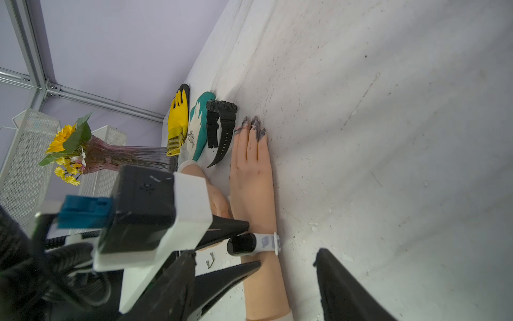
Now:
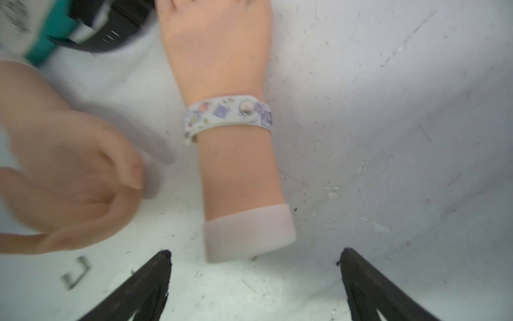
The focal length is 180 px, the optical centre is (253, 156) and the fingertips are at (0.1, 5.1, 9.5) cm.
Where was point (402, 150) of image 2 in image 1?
[359, 195]
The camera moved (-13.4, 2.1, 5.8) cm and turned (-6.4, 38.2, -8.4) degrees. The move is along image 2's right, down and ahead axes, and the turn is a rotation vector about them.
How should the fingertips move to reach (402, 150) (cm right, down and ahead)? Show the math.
Same point in image 1: (359, 195)
Lens distortion: small
With the camera's turn undone = (359, 195) rotated by (6.4, -38.2, 8.4) degrees = (224, 175)
Disparity in x = 224 - 402 = -178 px
Pixels from centre = 224 - 253 = -29 px
Depth = (focal length * move right - pixels from centre * move ahead) / disparity = (180 * (-13.4) - (-29) * 5.8) / (-178) = (-2412 - (-168.2)) / (-178) = -2243.8 / (-178) = 12.6 cm
Right of the camera = (x - centre x) * depth / focal length = (402 - 253) * 12.6 / 180 = 10.4 cm
Down from the camera = (y - centre y) * depth / focal length = (150 - 156) * 12.6 / 180 = -0.4 cm
Offset = (right, down, depth) - fingertips = (10.4, -0.4, 12.6) - (0.1, 5.1, 9.5) = (10.3, -5.5, 3.1) cm
Between the fingers? no
